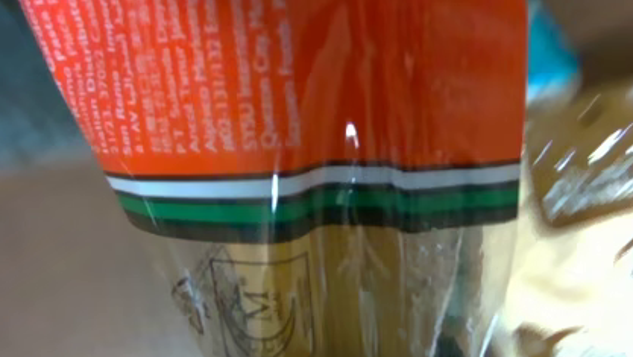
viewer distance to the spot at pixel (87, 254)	9.9 inches
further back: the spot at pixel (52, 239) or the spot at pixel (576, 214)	The spot at pixel (52, 239)
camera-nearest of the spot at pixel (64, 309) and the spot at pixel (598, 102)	The spot at pixel (598, 102)
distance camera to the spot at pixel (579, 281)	8.5 inches
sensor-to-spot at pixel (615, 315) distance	8.3 inches
